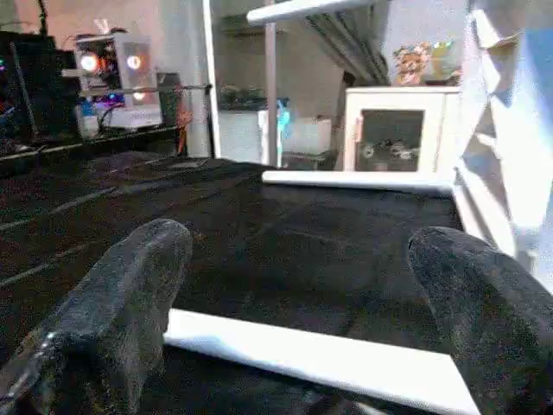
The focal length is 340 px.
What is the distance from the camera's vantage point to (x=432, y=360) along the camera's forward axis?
225 millimetres

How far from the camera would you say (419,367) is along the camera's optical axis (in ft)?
0.73

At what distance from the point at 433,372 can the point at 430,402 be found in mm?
19

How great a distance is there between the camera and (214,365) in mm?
258

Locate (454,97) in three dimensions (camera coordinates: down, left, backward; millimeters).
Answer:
(-356, -558, -1057)

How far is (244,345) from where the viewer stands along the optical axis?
0.25 m

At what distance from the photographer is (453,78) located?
1184 mm

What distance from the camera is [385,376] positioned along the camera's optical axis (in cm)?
22.1

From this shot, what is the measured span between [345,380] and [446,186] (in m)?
0.50

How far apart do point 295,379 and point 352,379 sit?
4.1 cm

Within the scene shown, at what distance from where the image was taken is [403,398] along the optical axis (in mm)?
212

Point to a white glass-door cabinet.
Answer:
(390, 138)

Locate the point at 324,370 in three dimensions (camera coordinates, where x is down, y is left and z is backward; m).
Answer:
(0.109, -0.033, -0.233)

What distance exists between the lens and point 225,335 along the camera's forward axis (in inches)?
10.31

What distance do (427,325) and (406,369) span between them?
0.09 m

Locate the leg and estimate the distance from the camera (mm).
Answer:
(320, 358), 238 mm
